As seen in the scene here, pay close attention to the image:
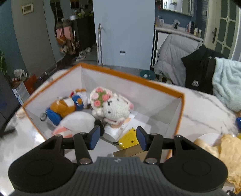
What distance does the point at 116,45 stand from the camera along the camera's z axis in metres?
1.636

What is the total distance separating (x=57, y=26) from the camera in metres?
1.962

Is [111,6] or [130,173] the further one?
[111,6]

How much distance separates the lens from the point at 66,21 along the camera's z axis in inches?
76.70

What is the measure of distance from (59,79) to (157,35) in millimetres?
1616

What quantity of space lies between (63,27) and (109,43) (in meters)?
1.499

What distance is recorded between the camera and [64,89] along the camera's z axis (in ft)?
0.967

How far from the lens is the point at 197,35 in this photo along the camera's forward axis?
4.050 feet

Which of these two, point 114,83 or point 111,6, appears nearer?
point 114,83

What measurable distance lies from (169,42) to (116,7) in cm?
113.7

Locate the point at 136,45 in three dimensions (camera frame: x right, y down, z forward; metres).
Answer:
(0.272, -0.858, 1.556)

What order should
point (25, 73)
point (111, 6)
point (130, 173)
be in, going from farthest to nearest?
point (25, 73)
point (111, 6)
point (130, 173)

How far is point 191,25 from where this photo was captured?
4.450 ft

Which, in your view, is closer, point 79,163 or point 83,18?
point 79,163

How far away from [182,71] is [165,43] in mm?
236

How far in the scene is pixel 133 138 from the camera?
0.794ft

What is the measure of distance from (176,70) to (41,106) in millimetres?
766

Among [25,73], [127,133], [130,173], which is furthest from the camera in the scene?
[25,73]

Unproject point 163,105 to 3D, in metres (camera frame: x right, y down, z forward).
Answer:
(0.102, 0.009, 0.246)

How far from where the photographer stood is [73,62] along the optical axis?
7.589 ft

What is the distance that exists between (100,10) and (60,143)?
1.840 meters

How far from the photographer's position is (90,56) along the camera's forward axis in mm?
2495

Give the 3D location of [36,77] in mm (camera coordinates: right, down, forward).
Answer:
(-1632, -480, 1766)
